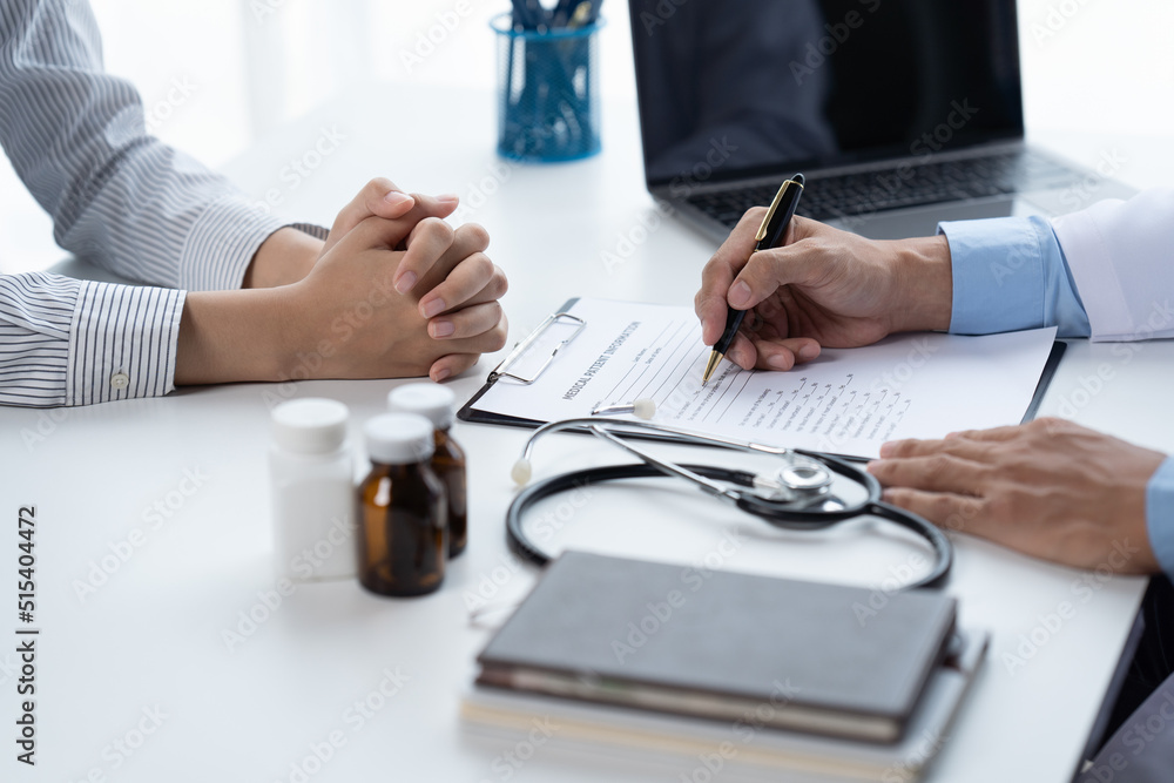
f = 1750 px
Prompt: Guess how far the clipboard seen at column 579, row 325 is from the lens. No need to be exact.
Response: 107 cm

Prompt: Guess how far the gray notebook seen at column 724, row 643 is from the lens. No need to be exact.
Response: 72 cm

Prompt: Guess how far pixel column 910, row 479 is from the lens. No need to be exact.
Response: 86 cm

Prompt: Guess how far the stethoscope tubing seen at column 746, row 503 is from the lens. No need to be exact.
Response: 85 cm

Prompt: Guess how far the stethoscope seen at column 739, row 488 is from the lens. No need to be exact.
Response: 86 cm

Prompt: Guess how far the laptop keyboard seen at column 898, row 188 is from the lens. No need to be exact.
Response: 130 cm

